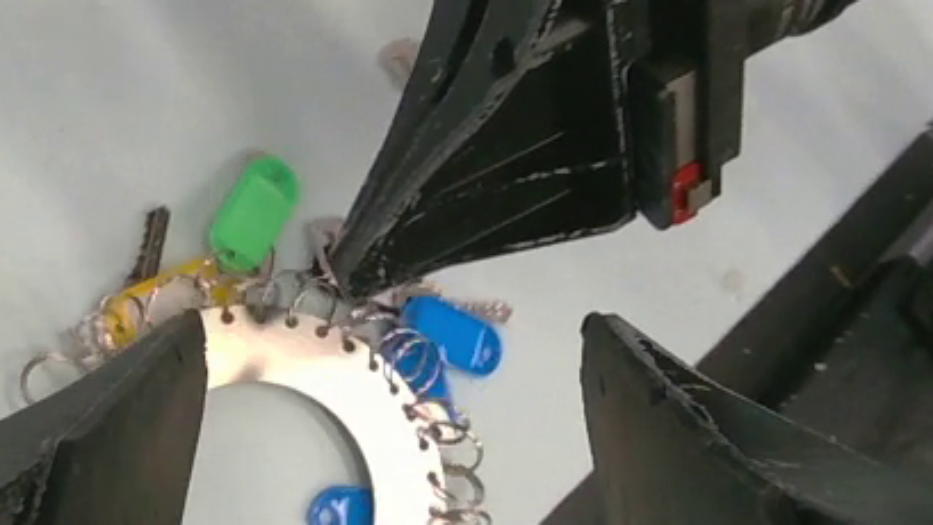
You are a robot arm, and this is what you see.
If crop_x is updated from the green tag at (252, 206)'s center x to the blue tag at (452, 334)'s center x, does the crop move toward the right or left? right
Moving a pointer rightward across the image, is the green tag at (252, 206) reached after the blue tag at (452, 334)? no
